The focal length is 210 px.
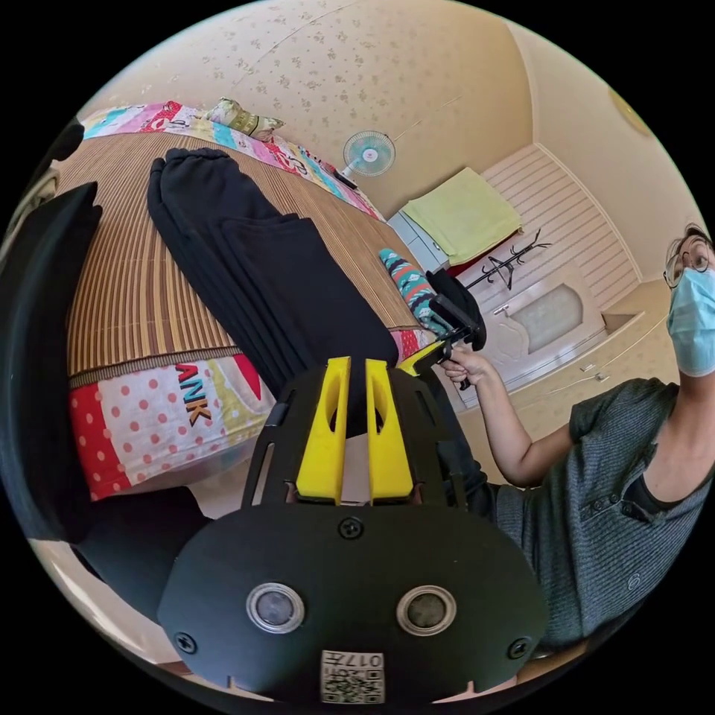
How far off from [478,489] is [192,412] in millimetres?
493

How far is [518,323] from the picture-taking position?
76.48 inches

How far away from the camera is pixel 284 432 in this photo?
7.7 cm

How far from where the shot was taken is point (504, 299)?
77.00 inches

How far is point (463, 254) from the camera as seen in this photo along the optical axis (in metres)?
1.800

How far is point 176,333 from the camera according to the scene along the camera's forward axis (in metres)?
0.169

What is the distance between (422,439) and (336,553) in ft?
0.168

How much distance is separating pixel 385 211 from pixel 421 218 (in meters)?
0.406

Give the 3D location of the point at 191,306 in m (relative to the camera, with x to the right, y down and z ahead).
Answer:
(-0.197, -0.068, 0.192)

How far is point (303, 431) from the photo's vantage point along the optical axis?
7.8 centimetres

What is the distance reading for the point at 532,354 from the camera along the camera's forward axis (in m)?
1.924

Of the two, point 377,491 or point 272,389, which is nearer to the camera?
point 377,491

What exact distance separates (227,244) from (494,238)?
7.807ft

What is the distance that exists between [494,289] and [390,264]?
6.268ft

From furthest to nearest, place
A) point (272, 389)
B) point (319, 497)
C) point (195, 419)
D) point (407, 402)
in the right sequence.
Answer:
point (272, 389) → point (195, 419) → point (407, 402) → point (319, 497)

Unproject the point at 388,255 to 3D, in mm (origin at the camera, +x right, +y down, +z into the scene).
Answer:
(109, -427, 757)

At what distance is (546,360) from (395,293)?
2.318 m

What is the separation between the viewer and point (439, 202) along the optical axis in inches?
69.84

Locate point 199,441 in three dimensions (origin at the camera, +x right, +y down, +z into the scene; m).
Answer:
(-0.163, 0.078, 0.168)

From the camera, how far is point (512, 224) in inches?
60.64

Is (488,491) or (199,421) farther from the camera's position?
(488,491)

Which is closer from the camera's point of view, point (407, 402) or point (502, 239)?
point (407, 402)

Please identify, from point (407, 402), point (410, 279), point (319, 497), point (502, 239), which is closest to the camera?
point (319, 497)
